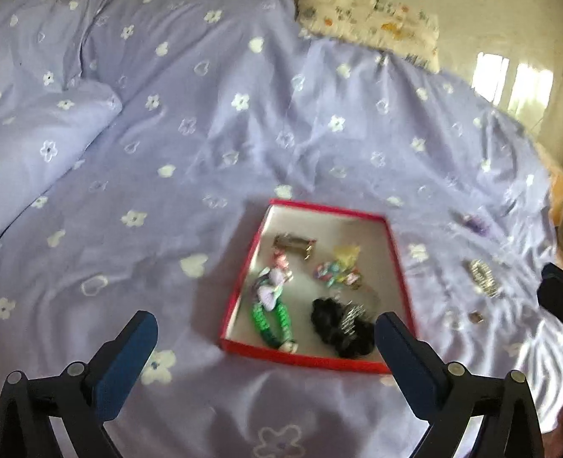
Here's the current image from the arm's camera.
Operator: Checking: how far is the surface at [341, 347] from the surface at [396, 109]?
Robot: 632 millimeters
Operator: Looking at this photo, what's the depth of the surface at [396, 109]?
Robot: 610 millimeters
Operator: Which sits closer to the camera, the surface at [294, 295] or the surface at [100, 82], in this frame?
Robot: The surface at [294, 295]
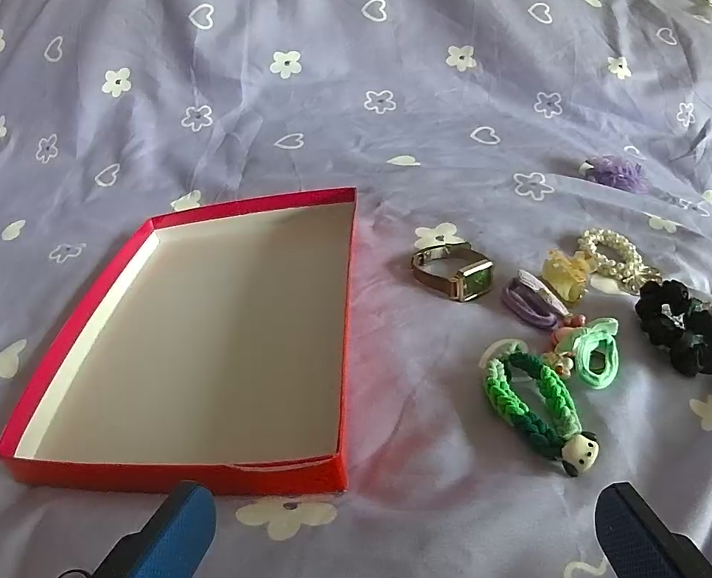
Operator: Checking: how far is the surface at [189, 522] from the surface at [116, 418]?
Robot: 196 millimeters
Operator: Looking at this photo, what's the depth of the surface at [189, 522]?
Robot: 88 millimeters
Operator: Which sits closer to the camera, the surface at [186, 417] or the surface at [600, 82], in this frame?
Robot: The surface at [186, 417]
